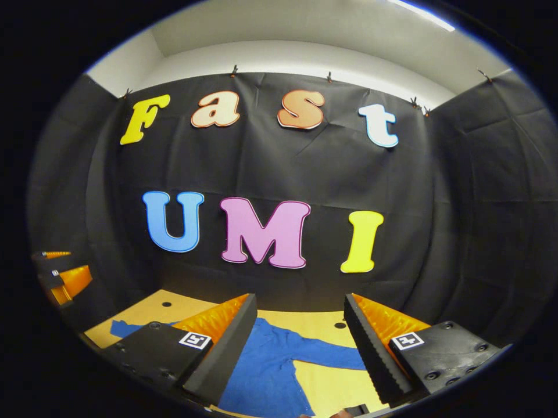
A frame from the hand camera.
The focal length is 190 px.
**How far does the spot at pixel (278,146) sit from the spot at pixel (350,262)?
Options: 17.4 inches | 25.6 inches**
25.6 inches

**Range to the spot at pixel (393,122)?
Options: 79.3 inches | 48.0 inches | 17.6 inches | 29.1 inches**
29.1 inches

**What's the z-distance of the spot at pixel (431,317) from the camera?
Options: 23.0 inches | 46.7 inches**
23.0 inches

